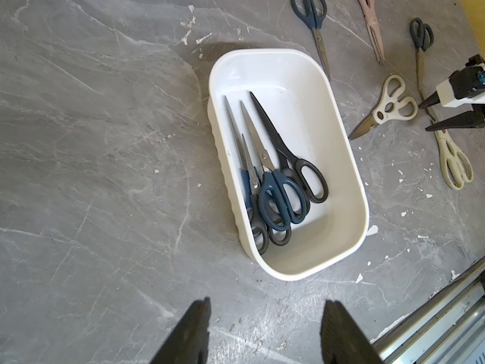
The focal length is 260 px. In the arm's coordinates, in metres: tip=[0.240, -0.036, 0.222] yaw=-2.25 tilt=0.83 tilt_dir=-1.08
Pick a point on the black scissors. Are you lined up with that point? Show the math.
Black scissors: pixel (296, 164)
Going straight down, the gripper lands at: (184, 269)
Gap right in the image ≈ 0.137 m
Gap up in the image ≈ 0.123 m
Image right, in the arm's axes = (cos(yaw), sin(yaw)) = (cos(-2.25), sin(-2.25)) = (-0.628, -0.778)
Image up, in the arm's axes = (-sin(yaw), cos(yaw)) = (0.778, -0.628)
Move = gap right × image right + gap up × image up = 0.137 × (-0.628, -0.778) + 0.123 × (0.778, -0.628) = (0.010, -0.184) m
Goal = tip + move = (0.240, -0.036) + (0.010, -0.184) = (0.250, -0.220) m
Length of the move = √(0.010² + (-0.184)²) = 0.184 m
Lined up (within 0.02 m)? 0.184 ≥ 0.02, so no
